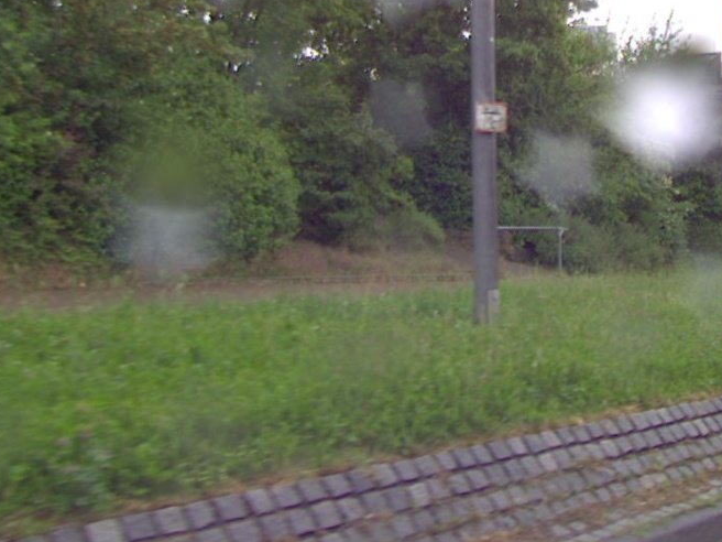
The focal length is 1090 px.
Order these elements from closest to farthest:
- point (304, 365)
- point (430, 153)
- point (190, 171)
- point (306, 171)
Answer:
point (304, 365) < point (190, 171) < point (306, 171) < point (430, 153)

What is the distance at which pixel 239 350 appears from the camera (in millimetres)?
5780

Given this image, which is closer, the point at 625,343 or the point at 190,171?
the point at 625,343

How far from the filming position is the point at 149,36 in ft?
41.8

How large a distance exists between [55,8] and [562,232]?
35.0 feet

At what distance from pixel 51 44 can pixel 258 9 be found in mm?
7754

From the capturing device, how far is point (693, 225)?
27.8 m

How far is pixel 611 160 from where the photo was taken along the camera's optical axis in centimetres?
2423

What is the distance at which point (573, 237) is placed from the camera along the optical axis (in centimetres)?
2249

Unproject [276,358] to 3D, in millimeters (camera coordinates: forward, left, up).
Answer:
(5694, 422, -433)

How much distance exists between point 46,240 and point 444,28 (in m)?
12.6

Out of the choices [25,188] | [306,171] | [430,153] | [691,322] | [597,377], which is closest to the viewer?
[597,377]

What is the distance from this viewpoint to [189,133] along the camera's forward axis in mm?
14073

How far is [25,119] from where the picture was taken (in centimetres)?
1211

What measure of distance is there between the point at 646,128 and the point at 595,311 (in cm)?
2123

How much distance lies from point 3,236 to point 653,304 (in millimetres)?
6825

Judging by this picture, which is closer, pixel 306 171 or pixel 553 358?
pixel 553 358

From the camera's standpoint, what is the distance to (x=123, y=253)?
1302cm

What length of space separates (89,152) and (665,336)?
7553 mm

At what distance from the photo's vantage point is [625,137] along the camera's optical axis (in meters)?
24.1

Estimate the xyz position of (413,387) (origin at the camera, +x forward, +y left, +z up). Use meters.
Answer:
(5.44, -0.27, -0.55)

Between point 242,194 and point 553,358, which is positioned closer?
point 553,358

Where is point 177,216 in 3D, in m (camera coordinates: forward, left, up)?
(13.74, 2.24, 0.66)
